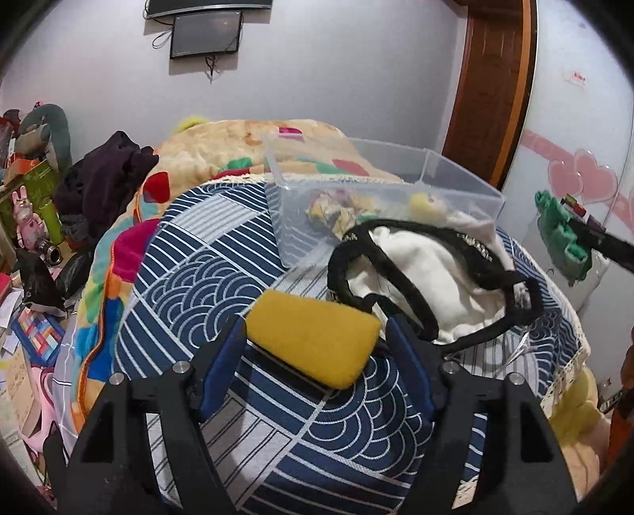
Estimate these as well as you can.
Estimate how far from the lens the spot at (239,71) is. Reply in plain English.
Looks like 42.0 inches.
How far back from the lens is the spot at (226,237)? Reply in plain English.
Approximately 8.1 inches.
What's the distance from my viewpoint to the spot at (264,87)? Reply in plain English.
47.1 inches.
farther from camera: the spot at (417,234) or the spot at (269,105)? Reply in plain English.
That would be the spot at (269,105).
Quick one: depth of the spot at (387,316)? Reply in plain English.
Its depth is about 5.1 inches.
